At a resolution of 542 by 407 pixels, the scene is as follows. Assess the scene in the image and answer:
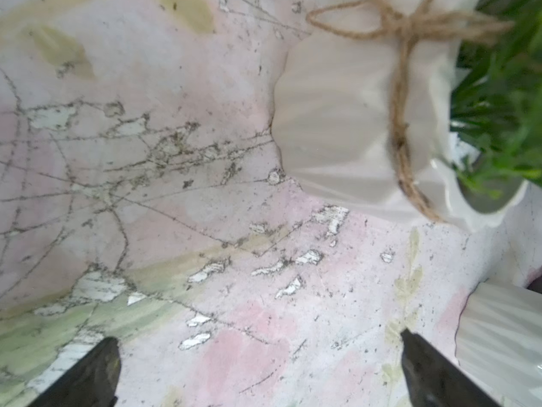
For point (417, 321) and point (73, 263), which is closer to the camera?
point (73, 263)

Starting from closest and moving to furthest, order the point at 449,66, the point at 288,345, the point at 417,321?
the point at 449,66, the point at 288,345, the point at 417,321

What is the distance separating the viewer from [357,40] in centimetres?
9.8

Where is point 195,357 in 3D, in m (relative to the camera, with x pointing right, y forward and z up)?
(-0.037, 0.142, -0.069)

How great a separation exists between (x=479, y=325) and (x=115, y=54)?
0.329m

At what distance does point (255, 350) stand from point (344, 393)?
0.086 m

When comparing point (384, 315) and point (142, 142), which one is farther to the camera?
point (384, 315)

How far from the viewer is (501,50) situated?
2.65 inches

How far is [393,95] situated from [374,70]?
1.1cm

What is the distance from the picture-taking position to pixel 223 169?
0.438 feet

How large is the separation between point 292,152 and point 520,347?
9.96 inches

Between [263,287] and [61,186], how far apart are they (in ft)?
0.334

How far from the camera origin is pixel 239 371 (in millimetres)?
157

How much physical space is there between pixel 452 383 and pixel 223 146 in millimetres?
111

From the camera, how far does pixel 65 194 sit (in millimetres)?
103

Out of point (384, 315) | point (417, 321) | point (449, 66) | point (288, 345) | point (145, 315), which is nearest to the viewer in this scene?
point (449, 66)

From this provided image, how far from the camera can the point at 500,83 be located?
68mm

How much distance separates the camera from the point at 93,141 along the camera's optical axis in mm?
105

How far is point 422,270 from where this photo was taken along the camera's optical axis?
23.3 cm

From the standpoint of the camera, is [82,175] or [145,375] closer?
[82,175]

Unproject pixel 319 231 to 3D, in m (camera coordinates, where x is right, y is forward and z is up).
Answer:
(0.028, 0.170, -0.015)

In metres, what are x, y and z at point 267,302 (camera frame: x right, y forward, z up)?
(-0.002, 0.159, -0.050)

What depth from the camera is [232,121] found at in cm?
13.2
